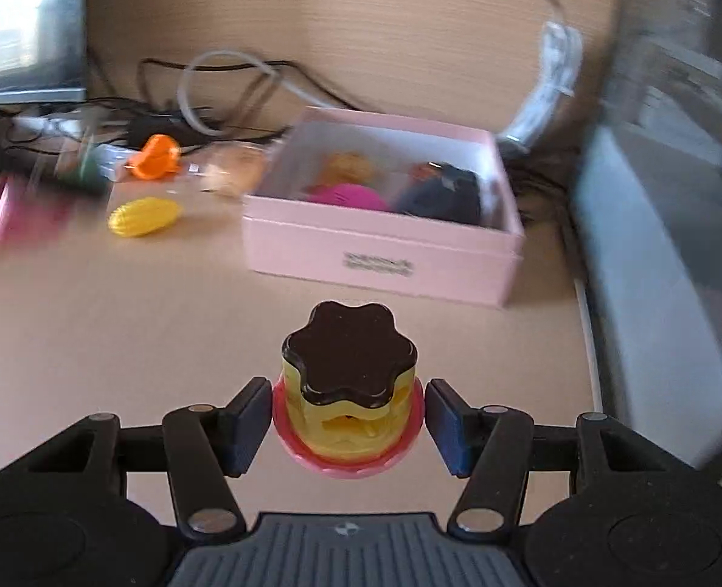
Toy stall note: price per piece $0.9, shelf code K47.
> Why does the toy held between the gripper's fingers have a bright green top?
Its top is actually dark brown, not green.
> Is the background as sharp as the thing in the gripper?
No, the background looks blurrier than the object being held.
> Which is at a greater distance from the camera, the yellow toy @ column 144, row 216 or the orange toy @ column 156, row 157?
orange toy
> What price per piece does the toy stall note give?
$0.9 per piece
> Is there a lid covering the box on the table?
No, it's open.
